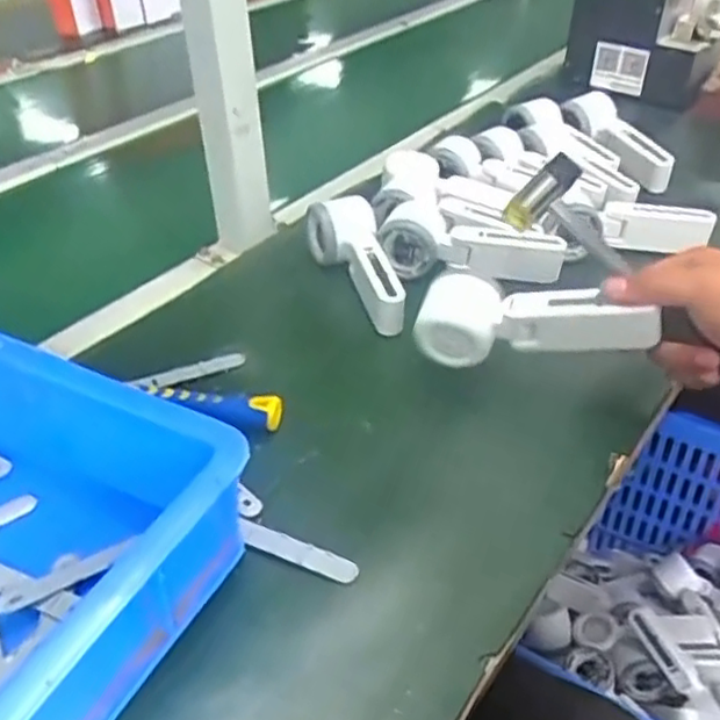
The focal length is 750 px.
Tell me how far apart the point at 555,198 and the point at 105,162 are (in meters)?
0.969

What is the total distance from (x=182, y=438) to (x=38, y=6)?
1.143 meters

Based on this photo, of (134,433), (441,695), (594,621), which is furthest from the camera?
(594,621)

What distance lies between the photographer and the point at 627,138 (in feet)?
2.747

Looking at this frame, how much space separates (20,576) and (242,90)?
42.2 cm

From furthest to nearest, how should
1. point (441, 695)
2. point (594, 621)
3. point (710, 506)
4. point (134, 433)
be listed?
point (710, 506)
point (594, 621)
point (134, 433)
point (441, 695)

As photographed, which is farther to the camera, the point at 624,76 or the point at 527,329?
the point at 624,76

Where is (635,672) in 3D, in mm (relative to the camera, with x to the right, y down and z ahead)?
(330, 375, 903)

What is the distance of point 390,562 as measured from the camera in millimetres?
454

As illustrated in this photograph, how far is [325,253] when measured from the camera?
0.705m

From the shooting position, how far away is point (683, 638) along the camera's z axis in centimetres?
93.8

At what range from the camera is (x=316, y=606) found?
430 mm

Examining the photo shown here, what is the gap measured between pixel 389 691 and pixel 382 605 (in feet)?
0.165

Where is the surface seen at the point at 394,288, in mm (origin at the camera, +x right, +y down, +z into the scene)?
(28, -59, 622)

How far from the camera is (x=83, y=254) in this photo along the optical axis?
4.391ft

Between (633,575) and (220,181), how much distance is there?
81.8 cm

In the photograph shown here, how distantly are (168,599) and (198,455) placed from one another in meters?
0.079

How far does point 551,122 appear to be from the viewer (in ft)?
2.797

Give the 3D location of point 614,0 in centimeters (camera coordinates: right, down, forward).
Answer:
(33.3, -47.0, 98.6)

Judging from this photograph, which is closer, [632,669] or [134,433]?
[134,433]

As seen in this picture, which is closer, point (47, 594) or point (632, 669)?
point (47, 594)

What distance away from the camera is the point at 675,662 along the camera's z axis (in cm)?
88.7

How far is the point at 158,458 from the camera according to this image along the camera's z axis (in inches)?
17.32
